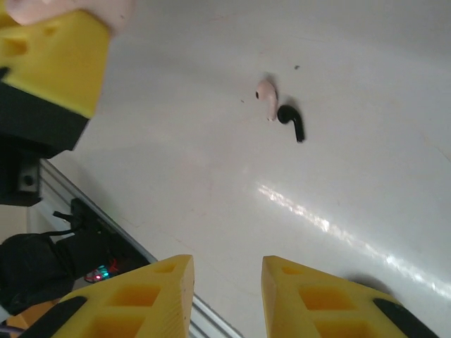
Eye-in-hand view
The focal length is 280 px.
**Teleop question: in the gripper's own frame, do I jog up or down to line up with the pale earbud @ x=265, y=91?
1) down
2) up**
2

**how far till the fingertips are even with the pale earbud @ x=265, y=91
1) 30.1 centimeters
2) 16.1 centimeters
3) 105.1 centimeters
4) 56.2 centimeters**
2

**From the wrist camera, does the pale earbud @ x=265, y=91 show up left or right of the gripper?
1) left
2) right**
2

